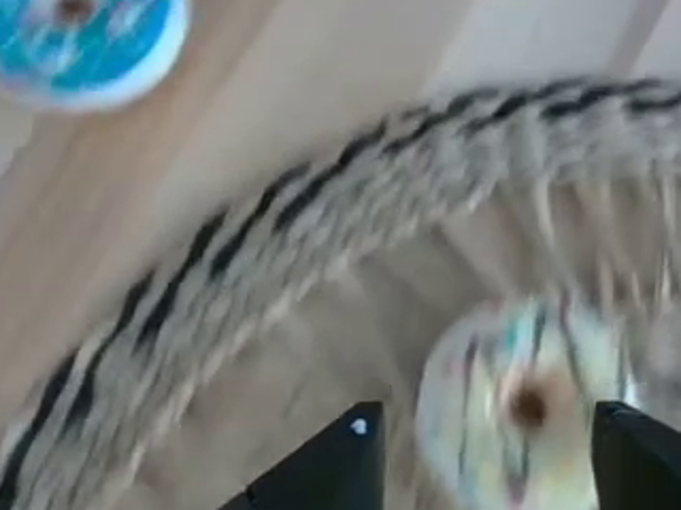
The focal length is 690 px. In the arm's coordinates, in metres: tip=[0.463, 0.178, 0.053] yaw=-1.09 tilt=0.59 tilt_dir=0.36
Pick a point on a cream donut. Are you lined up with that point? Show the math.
Cream donut: at (520, 411)
Spot straight below the gripper: (474, 450)
Error right in the image ≈ 0.010 m
Error up in the image ≈ 0.008 m
Image right, in the arm's axes = (cos(yaw), sin(yaw)) = (cos(-1.09), sin(-1.09)) = (0.462, -0.887)
Image up, in the arm's axes = (-sin(yaw), cos(yaw)) = (0.887, 0.462)
Move = error right × image right + error up × image up = 0.010 × (0.462, -0.887) + 0.008 × (0.887, 0.462) = (0.012, -0.005) m
Target = tip + move = (0.463, 0.178) + (0.012, -0.005) = (0.475, 0.173) m
Distance to move = √(0.012² + (-0.005)²) = 0.013 m
Lined up (within 0.02 m)? 0.013 < 0.02, so yes
